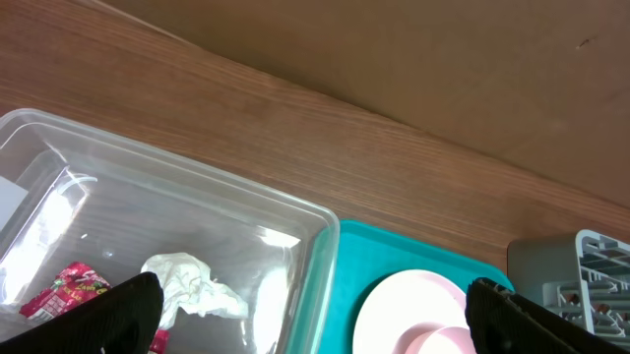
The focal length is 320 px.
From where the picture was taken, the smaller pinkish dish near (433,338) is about 16.1 inches away.
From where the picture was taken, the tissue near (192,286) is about 12.4 inches away.
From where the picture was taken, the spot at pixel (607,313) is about 18.6 inches away.
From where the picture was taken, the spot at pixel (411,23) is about 14.4 inches away.
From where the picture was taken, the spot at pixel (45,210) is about 13.3 inches away.
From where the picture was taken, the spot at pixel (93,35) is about 17.3 inches away.
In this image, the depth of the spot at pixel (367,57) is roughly 16.8 inches.
